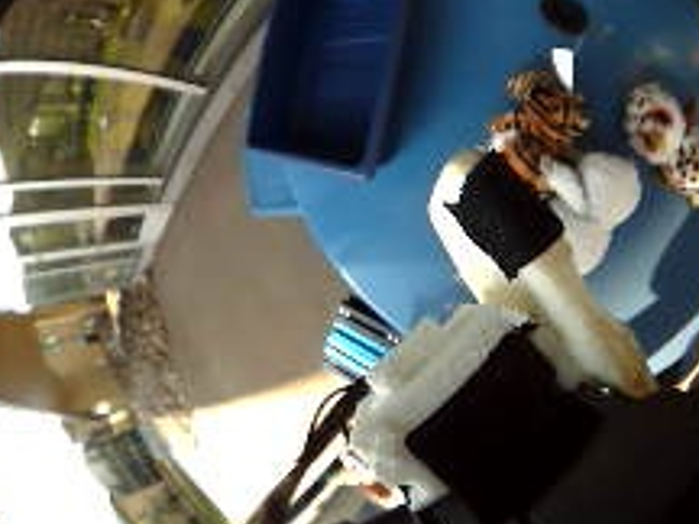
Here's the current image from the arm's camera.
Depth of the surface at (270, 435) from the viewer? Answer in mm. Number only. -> 2181
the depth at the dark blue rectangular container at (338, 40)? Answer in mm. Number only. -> 308
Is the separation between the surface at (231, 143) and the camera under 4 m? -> yep
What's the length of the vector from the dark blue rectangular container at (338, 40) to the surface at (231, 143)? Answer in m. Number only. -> 1.629
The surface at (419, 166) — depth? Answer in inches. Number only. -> 12.6
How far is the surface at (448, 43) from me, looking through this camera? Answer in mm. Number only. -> 244
